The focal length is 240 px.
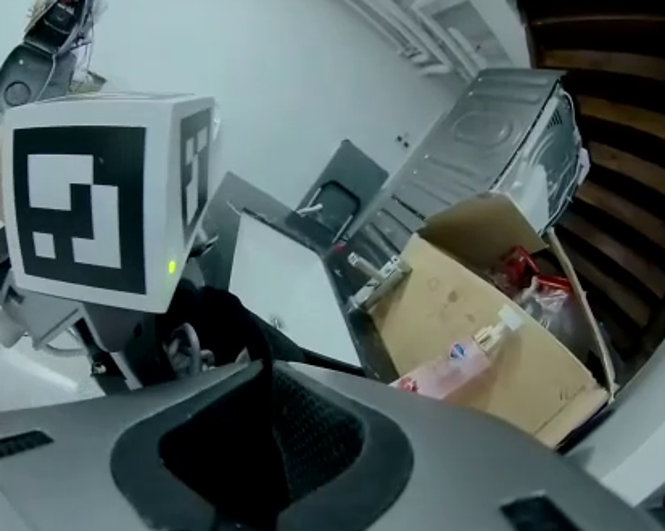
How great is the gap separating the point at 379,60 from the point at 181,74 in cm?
196.0

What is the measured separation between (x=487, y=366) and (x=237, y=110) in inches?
96.50

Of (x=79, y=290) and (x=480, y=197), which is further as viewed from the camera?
(x=480, y=197)

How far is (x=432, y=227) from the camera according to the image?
665mm

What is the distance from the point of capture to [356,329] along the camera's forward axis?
581 millimetres

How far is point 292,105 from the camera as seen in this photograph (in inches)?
78.94

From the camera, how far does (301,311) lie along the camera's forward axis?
49.4cm

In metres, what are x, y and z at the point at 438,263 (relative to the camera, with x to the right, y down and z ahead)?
(0.247, -0.003, 0.566)

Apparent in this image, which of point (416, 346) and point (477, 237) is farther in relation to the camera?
point (477, 237)

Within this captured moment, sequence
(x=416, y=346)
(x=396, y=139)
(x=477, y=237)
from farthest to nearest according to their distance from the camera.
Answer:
(x=396, y=139) → (x=477, y=237) → (x=416, y=346)

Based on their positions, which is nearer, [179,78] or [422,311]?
[422,311]

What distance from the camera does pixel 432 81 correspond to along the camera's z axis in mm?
2264

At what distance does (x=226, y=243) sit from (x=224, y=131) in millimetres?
2064

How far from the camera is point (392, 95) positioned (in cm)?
224.9

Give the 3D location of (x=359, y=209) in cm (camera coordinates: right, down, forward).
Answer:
(31.4, -61.0, 268.8)

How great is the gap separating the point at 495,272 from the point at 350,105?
2.152m

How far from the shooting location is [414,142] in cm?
259.1

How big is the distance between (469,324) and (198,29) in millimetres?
2765

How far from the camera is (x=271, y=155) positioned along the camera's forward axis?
85.26 inches

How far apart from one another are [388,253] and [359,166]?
1.641 m

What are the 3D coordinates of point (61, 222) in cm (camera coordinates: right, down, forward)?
(-8.0, -1.1, 4.4)

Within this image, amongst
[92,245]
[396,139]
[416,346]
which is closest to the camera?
[92,245]

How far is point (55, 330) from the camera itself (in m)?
0.056
